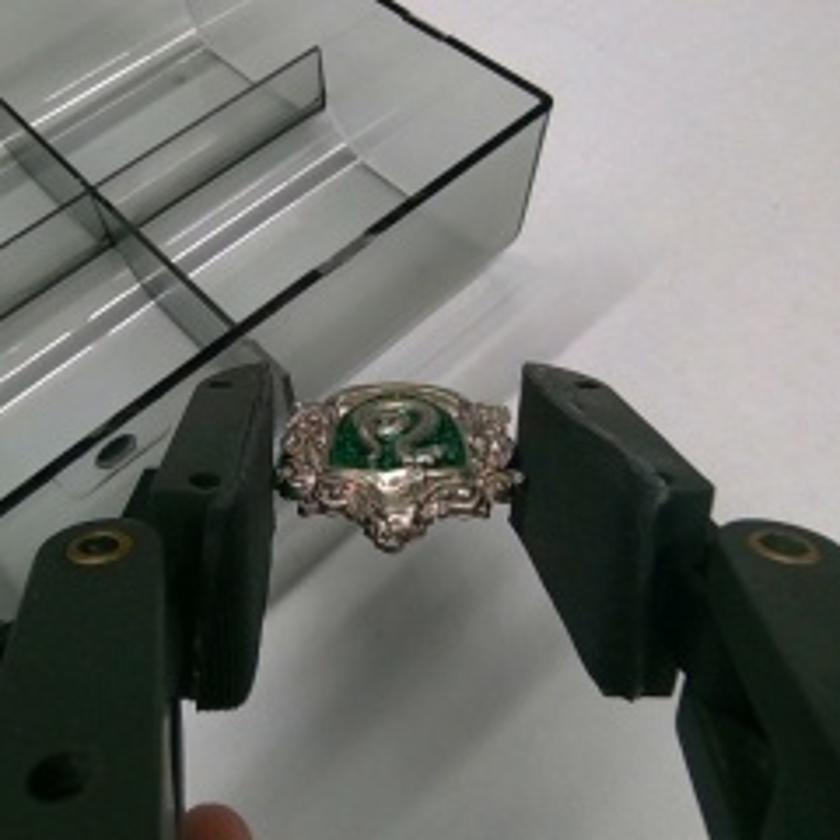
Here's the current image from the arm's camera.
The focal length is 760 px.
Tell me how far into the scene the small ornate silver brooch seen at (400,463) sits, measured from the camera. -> About 9.4 cm.
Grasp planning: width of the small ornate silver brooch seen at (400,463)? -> About 3.0 cm.
